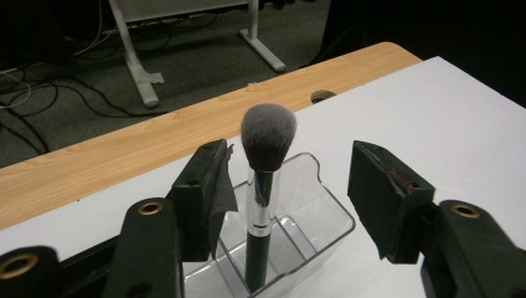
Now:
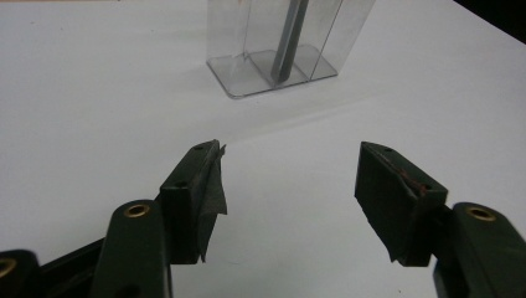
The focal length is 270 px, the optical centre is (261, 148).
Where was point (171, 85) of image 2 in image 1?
out of view
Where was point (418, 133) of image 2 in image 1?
out of view
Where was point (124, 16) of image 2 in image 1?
[83, 225]
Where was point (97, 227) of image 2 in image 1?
out of view
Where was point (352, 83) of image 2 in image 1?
[340, 271]
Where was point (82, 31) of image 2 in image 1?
hidden
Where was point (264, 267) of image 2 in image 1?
out of view
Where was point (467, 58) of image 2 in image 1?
[477, 173]
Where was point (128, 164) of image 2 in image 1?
out of view
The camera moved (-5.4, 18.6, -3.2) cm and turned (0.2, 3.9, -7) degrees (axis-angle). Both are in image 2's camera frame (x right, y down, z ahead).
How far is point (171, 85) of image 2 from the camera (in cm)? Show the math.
Match in image 1: out of view, so can't triangulate
Estimated depth ≈ 22.3 cm
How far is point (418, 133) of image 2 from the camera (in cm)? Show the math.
Match in image 1: out of view, so can't triangulate
Estimated depth ≈ 24.9 cm
